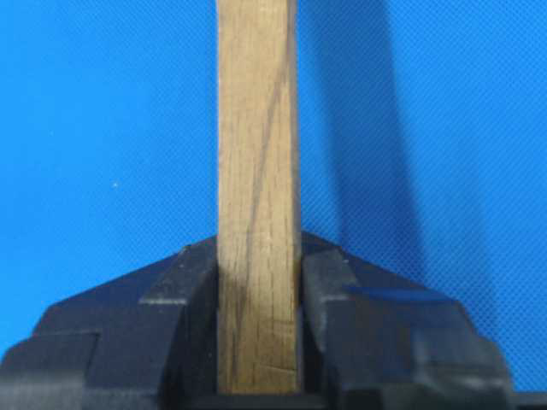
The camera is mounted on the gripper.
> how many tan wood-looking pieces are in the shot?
There is one.
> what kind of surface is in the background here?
It's a bright blue surface with a fine woven-looking texture.
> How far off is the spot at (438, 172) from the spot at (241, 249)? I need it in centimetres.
5.5 cm
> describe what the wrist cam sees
A flat, light tan piece that looks like wood runs from the top of the frame down between dark gripper fingers at the bottom. Behind it is a textured blue surface with a soft shadow to the right of the piece. Nothing else stands out in view.
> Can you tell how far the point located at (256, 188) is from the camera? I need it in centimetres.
11.1 cm
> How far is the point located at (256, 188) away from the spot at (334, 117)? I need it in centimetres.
4.2 cm
